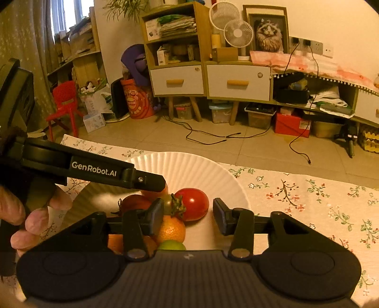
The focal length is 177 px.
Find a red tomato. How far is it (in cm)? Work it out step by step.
Pixel: (193, 204)
Endpoints: (188, 187), (198, 219)
Size in the image = √((198 − 188)² + (219 − 187)²) = 34 px
Physical size ≈ 3.2 cm
Depth = focal length × physical size ÷ size in the image = 177 × 3.2 ÷ 34 = 16.7 cm
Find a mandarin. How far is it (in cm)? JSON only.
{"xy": [170, 230], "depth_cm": 15.9}
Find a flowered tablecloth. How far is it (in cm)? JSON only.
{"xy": [308, 201], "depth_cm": 18.5}
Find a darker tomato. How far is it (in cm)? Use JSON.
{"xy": [135, 202], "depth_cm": 17.8}
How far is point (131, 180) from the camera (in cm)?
12.9
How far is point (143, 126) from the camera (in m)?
1.276
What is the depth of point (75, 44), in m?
1.488
